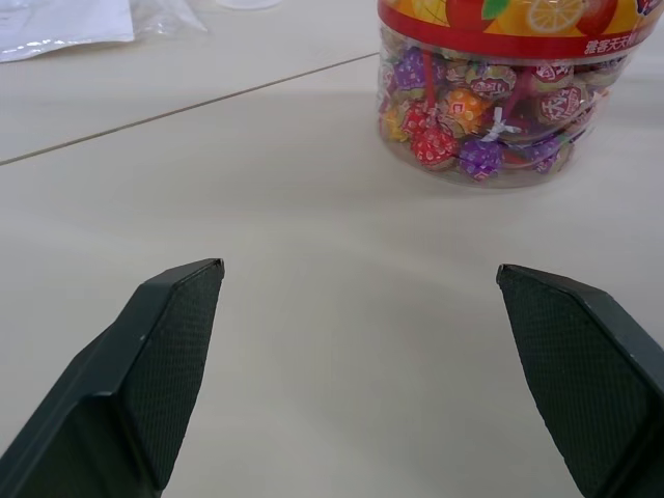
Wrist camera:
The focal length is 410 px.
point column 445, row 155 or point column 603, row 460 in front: point column 603, row 460
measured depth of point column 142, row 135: 10 inches
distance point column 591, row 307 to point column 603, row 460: 1 inch
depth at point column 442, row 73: 8 inches
